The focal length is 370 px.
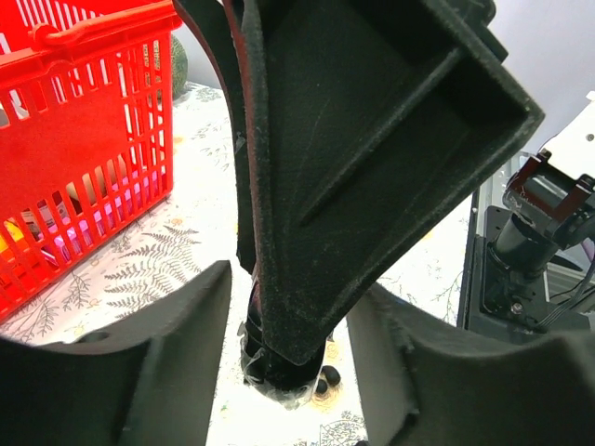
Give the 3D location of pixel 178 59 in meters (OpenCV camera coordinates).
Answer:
(-0.206, -0.308, 0.666)

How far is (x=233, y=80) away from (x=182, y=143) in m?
0.499

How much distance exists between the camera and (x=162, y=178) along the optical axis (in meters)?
0.479

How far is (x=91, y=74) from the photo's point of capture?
1.102ft

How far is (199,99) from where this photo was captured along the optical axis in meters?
0.724

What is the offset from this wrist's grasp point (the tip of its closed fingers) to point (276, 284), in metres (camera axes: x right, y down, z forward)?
(-0.002, -0.004, -0.063)

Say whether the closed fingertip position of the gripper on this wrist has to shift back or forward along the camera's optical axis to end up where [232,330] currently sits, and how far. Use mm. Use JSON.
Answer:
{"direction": "forward", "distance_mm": 221}

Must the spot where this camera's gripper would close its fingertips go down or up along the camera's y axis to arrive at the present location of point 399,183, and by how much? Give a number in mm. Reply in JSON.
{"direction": "up", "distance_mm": 28}

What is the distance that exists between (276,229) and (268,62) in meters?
0.036

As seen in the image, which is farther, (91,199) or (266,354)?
(91,199)

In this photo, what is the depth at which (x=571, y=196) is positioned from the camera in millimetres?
341

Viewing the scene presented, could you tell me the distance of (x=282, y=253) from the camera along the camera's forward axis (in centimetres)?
8.6

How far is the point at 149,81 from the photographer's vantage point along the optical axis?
37.9 centimetres

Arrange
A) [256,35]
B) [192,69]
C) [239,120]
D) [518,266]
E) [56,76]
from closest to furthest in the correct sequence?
[256,35] < [239,120] < [56,76] < [518,266] < [192,69]

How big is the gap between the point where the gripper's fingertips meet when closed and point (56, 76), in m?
0.268

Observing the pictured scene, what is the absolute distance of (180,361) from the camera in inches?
3.51

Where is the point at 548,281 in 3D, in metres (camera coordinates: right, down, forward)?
(0.323, 0.068, 0.449)

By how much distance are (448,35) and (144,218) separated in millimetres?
463

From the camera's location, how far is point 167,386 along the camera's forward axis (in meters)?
0.080

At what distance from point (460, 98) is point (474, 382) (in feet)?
0.193

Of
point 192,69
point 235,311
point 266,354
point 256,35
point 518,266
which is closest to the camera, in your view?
point 256,35

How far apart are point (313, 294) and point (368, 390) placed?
0.042 meters

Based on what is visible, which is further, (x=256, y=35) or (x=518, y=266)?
(x=518, y=266)

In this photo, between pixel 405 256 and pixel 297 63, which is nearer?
pixel 297 63

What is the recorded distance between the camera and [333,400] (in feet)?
1.074

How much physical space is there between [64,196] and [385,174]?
356 millimetres

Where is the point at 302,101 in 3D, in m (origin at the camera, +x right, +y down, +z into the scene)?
(0.003, -0.027, 0.079)
